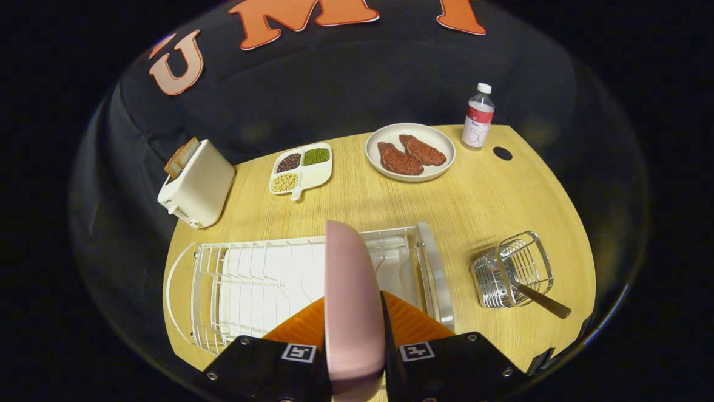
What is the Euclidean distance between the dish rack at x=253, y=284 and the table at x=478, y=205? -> Roughly 42.7 cm.
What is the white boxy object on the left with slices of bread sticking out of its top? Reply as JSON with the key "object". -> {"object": "toaster"}
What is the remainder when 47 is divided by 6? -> 5
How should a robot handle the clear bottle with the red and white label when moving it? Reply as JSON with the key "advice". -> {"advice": "Grip it gently around the body, keep it upright, and avoid squeezing hard."}
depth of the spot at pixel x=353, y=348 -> 6.6 cm from the camera.
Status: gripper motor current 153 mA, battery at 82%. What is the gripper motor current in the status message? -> 153 mA
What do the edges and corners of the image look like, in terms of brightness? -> Very dark, nearly black
